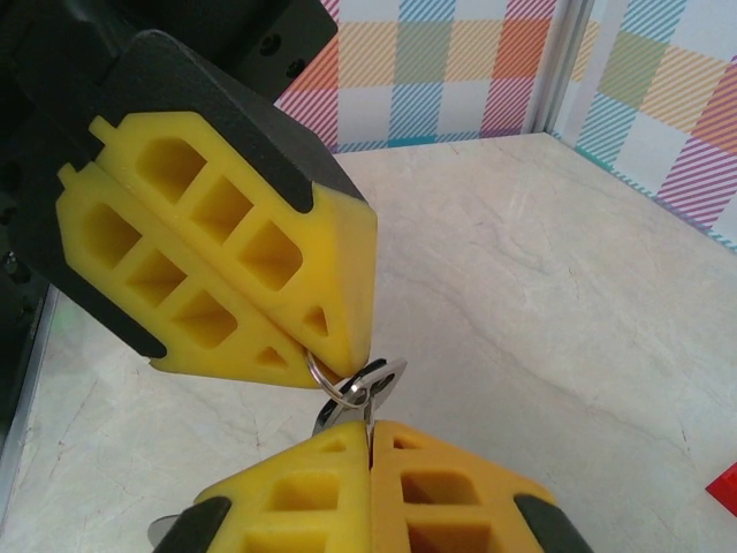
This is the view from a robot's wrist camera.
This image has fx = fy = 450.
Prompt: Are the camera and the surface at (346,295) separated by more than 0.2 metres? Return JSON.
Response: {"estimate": false}

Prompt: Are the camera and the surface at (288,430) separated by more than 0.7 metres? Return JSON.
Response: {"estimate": false}

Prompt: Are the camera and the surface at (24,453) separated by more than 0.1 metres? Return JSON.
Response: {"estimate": true}

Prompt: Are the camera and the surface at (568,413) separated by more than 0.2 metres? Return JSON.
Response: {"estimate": true}

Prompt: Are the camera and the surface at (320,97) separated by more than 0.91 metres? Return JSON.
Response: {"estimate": false}

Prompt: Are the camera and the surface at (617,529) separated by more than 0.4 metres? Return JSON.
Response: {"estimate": false}

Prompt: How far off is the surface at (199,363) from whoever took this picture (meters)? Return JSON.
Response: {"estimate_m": 0.090}

